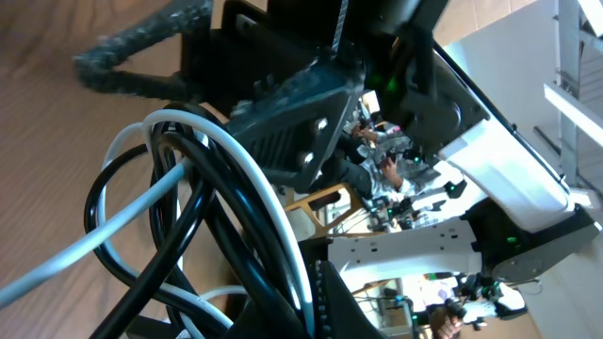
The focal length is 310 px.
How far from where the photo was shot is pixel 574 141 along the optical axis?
11.586 ft

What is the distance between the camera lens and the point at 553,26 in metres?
2.978

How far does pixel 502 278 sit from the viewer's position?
15.01 inches

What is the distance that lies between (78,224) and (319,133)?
0.307 meters

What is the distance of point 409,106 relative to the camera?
9.14 inches

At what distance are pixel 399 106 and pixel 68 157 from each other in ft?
1.143

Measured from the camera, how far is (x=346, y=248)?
0.437 m

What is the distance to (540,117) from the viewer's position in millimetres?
3701

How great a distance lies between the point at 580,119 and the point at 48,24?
4140mm

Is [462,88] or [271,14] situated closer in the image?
[271,14]

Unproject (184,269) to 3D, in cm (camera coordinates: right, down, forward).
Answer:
(-16.5, 13.8, 42.0)

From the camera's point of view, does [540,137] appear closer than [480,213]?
No

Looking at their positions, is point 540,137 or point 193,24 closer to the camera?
point 193,24

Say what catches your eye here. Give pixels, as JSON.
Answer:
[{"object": "cables", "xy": [273, 217]}]

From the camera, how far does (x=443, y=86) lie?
240mm

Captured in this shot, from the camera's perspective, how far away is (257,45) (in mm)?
170

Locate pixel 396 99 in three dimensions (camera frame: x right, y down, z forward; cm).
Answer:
(7.1, -5.4, 23.5)

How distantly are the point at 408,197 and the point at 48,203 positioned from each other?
1852 millimetres
